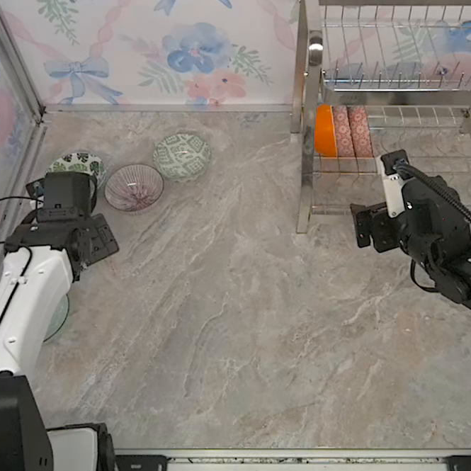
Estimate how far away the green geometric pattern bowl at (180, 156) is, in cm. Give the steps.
Actual span ≈ 11.3 cm
Edge pixels: (161, 137), (200, 176)
Span in the image = √((200 - 161)² + (176 - 137)²) = 55 px
Focal length ≈ 530 px
Distance from the camera = focal length · actual span / span in the image = 530 · 11.3 / 55 = 108.9 cm
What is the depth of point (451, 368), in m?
0.865
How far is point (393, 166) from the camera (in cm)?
73.7
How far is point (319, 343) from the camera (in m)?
0.887
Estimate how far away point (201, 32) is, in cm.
110.8
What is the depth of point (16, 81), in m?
1.171
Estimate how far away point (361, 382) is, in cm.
85.0
